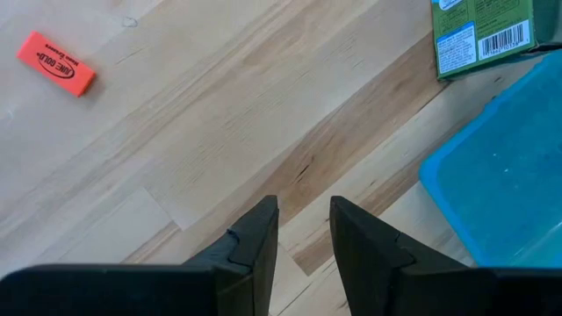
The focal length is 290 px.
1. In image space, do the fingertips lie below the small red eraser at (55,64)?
Yes.
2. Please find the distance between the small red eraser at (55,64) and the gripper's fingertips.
The gap is 0.198 m.
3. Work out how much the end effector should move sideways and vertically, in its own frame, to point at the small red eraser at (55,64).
Shift 0.162 m left and 0.052 m up.
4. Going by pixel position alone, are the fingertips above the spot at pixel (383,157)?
No.
